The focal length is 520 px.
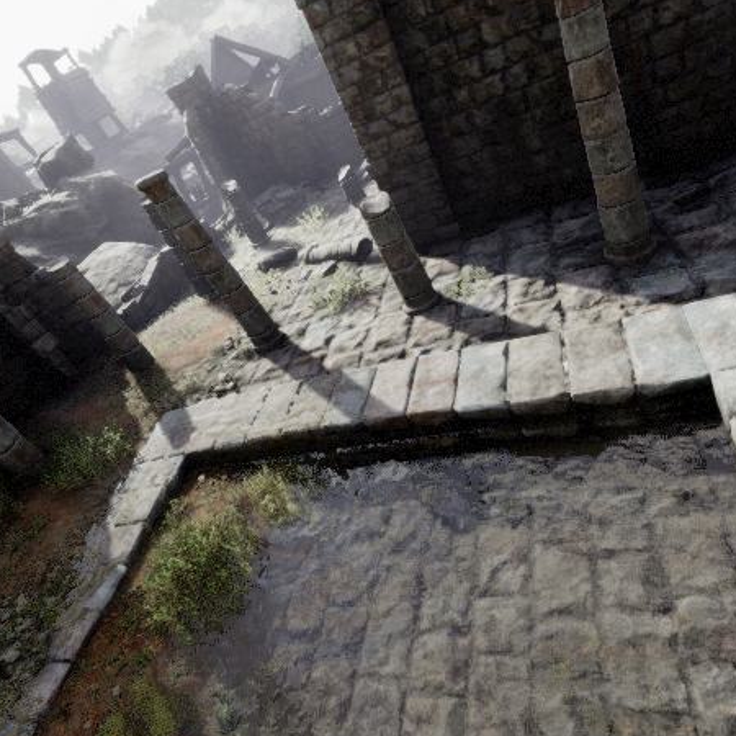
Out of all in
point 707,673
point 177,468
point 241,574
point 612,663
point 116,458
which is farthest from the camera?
point 116,458

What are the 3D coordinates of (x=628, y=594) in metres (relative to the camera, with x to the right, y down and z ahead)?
(2.31, 2.00, 4.75)

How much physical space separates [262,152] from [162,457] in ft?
52.6

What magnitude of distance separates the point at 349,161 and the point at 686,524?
62.0ft

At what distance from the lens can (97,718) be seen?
5.85 m

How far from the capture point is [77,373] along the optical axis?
12.7 metres

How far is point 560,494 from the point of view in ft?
19.0

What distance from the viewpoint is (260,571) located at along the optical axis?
6805 mm

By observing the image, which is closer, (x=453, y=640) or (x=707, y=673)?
(x=707, y=673)

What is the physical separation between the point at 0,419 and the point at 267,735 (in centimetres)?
731

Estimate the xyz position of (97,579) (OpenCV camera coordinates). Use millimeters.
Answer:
(-3805, 2964, 7296)

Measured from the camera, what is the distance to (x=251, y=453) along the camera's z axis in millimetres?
8228

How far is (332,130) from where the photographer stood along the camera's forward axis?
20100 mm

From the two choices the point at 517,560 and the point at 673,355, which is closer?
the point at 517,560

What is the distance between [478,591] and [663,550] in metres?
1.75

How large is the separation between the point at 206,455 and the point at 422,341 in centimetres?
404

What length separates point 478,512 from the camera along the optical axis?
6058mm

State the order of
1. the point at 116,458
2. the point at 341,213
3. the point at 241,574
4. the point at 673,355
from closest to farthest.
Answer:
the point at 673,355
the point at 241,574
the point at 116,458
the point at 341,213

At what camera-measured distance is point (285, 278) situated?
13.9m

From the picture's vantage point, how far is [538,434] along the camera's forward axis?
6.56 metres

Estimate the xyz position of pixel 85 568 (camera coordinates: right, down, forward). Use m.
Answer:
(-4.12, 2.92, 7.58)

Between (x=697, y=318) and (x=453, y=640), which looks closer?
(x=453, y=640)

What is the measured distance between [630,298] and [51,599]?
9.05m
